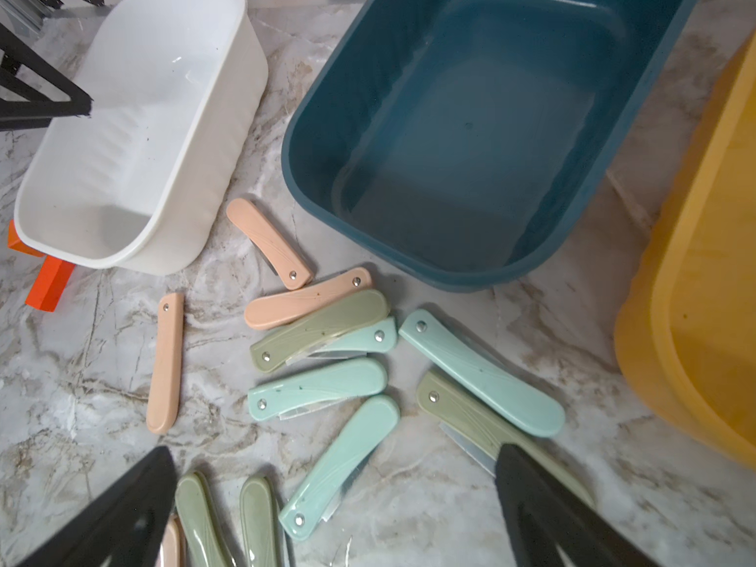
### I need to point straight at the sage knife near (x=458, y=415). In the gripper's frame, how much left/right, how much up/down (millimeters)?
Right: 68 millimetres, down: 63 millimetres.

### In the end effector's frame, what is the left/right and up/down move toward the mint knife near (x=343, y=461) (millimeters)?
Right: 2 millimetres, down: 96 millimetres.

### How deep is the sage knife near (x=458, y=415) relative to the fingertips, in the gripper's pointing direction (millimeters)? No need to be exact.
Approx. 73 millimetres.

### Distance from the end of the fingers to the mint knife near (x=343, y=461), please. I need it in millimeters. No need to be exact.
Approx. 118 millimetres.

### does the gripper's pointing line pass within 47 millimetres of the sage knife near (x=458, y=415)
No.

